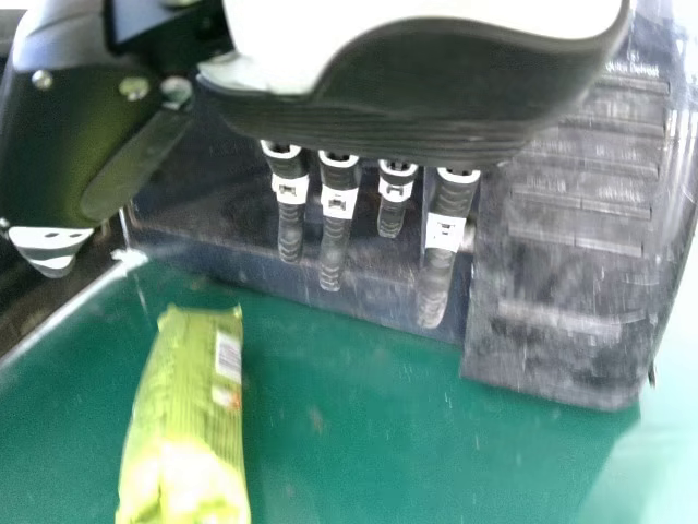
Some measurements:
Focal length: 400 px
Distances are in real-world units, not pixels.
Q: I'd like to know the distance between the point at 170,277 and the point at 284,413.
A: 8.1 inches
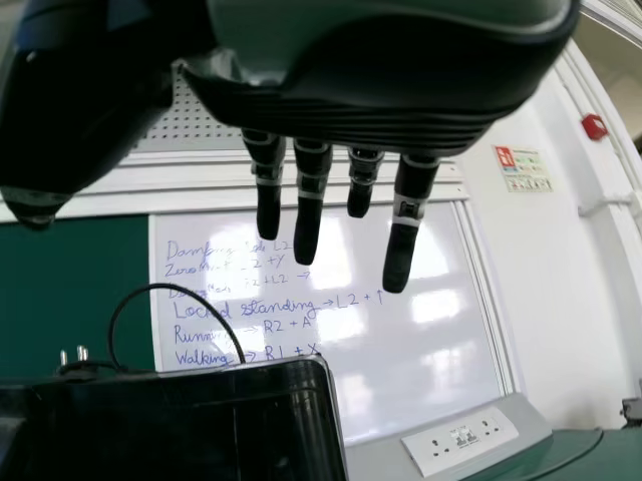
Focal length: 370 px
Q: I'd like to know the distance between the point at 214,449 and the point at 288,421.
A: 1.2 inches
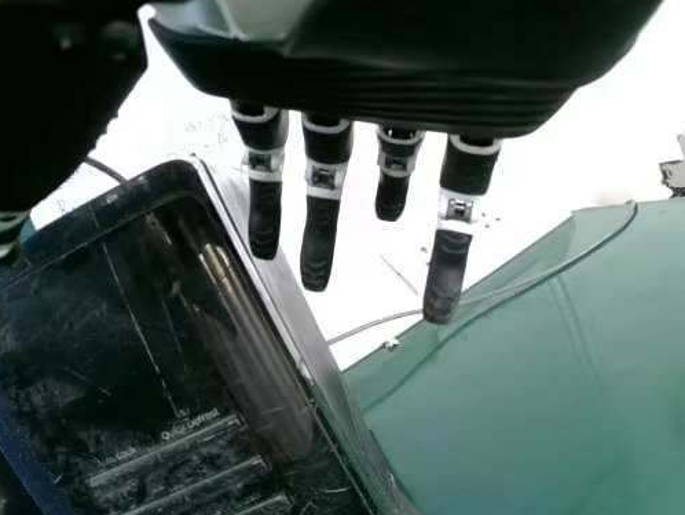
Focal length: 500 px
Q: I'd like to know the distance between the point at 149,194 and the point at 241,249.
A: 1.4 inches
